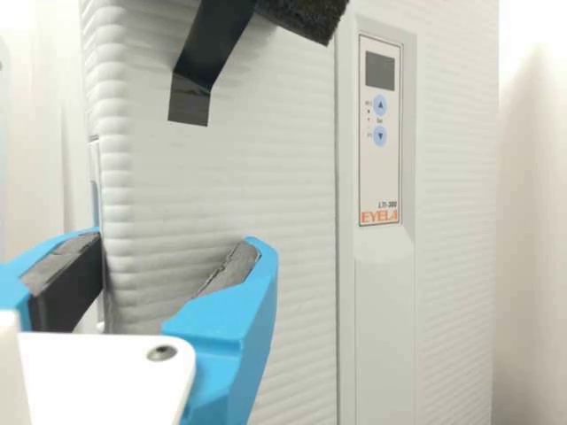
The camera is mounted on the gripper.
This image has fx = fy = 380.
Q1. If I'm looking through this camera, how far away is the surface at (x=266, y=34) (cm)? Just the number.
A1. 16.2

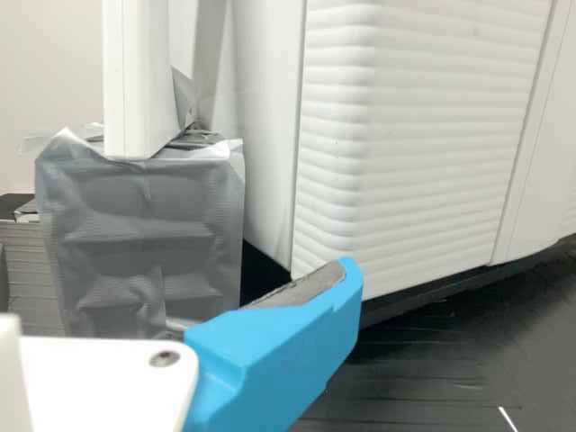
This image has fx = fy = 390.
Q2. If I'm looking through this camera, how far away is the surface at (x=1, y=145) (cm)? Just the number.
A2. 57.7

